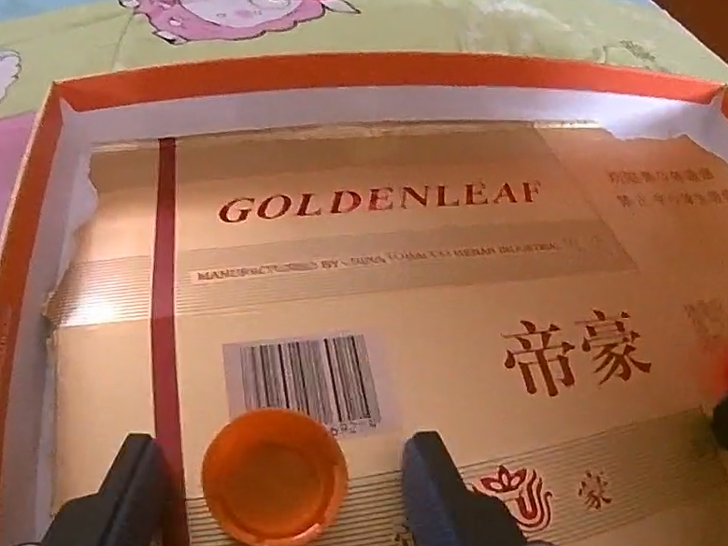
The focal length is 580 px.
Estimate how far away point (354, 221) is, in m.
0.176
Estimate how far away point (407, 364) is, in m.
0.142
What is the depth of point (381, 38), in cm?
26.9
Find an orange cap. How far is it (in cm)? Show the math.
Position in the image: (274, 477)
Edges: (207, 446), (339, 512)
Span in the image = √((339 − 207)² + (512 − 446)²) = 148 px
Actual span ≈ 3.0 cm
Distance from the camera = focal length × actual span / span in the image = 580 × 3.0 / 148 = 11.8 cm
